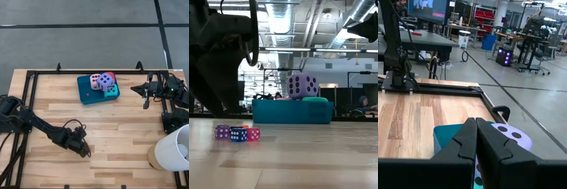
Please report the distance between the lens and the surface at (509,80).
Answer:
12.9 ft
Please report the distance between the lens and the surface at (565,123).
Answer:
8.6 ft
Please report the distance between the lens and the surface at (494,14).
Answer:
17.8 ft
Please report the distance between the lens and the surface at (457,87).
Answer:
2.7 ft
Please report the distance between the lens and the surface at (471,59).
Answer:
16.6 ft
